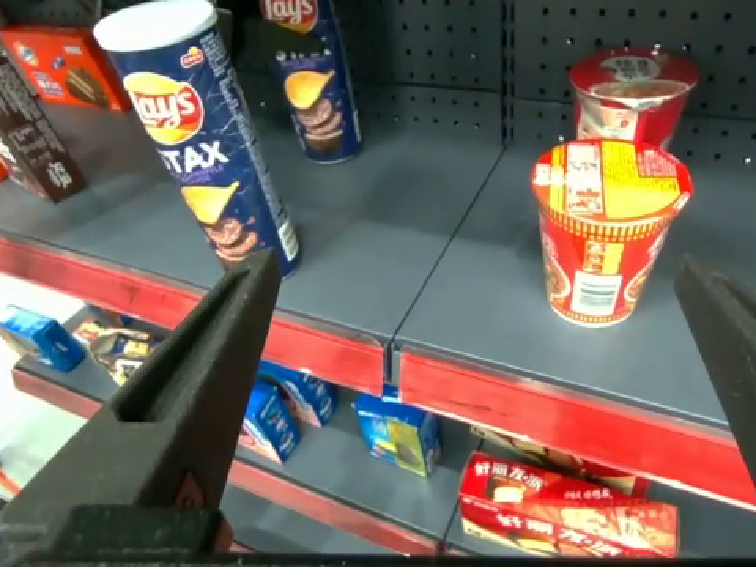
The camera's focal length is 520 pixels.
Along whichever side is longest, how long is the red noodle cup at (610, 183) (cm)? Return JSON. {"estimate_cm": 12.2}
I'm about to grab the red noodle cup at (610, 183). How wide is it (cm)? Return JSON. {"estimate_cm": 7.7}
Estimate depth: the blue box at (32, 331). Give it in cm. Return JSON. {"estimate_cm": 88.9}
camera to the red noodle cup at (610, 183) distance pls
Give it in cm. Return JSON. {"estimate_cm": 32.5}
